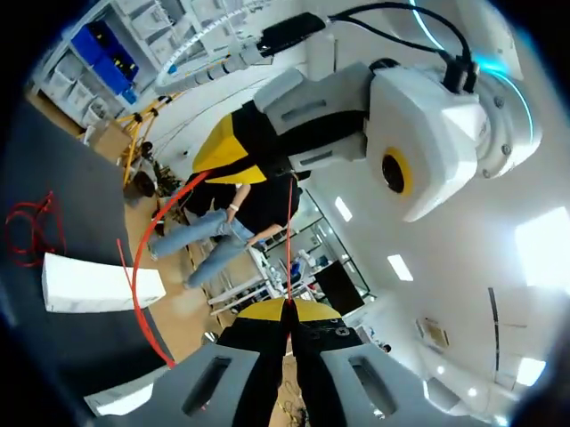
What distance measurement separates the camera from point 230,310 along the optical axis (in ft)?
6.832

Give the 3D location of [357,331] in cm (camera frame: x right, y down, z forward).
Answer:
(161.2, 270.8, 367.1)

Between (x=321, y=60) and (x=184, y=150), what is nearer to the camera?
(x=321, y=60)

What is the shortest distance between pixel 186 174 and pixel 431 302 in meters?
4.789

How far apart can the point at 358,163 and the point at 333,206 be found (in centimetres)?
241.7

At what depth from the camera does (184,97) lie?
5.152ft

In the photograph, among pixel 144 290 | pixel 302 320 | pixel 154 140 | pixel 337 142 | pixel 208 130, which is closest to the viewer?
pixel 302 320

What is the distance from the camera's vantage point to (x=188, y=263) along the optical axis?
6.081 feet

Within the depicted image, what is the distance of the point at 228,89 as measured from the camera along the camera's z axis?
1.851 metres

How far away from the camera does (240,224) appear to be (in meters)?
1.434

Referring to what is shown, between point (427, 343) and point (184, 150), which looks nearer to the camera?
point (184, 150)

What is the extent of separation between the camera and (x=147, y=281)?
286mm

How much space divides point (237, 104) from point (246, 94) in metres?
0.184

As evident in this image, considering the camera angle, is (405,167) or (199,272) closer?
(405,167)

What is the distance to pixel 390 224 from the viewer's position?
110.67 inches

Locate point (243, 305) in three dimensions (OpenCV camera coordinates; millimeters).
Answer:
(-657, 1248, 2406)

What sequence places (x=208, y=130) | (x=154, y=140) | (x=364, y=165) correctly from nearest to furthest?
(x=154, y=140), (x=208, y=130), (x=364, y=165)

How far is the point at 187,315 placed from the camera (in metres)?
1.330

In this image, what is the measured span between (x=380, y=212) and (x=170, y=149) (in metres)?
3.404

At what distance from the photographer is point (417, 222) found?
207.9cm

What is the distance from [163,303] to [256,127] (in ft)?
5.322

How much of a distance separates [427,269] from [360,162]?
201.1 centimetres

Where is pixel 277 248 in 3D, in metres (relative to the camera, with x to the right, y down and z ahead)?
(-0.330, 0.820, 4.936)
